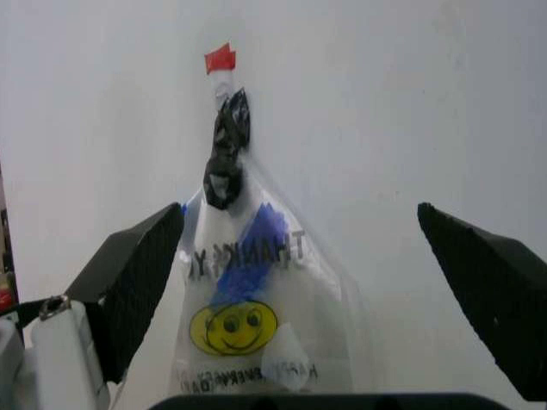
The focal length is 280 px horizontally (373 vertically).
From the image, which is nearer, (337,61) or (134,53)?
(337,61)

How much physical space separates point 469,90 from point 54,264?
2.905 feet

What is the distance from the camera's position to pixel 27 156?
2.366ft

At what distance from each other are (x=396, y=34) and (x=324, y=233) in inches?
8.37

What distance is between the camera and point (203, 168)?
47.9 centimetres

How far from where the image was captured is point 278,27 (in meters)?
0.414

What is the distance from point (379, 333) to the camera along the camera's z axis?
1.201 feet

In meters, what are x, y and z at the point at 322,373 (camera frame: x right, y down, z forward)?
(0.068, 0.175, 0.385)

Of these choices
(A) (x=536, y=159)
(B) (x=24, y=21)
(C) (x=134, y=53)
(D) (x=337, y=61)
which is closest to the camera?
(A) (x=536, y=159)

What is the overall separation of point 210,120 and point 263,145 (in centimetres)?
10.6

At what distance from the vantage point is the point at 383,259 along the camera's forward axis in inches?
14.27

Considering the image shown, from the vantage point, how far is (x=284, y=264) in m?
0.401

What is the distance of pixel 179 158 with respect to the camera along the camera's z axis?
1.648 feet

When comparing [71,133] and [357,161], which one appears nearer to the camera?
[357,161]

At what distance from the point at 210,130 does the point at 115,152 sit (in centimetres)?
24.7

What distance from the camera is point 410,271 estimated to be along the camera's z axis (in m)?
0.350

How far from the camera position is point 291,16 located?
1.330 feet

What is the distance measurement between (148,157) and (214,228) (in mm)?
206

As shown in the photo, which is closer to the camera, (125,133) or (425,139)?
(425,139)

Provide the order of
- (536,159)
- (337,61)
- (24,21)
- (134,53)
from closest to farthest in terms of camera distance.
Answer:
(536,159) → (337,61) → (134,53) → (24,21)

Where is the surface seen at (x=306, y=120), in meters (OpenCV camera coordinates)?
(0.046, -0.091, 0.401)

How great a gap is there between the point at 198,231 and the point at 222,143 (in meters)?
0.111

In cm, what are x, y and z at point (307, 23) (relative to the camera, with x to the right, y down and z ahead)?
(4.8, -19.3, 39.6)
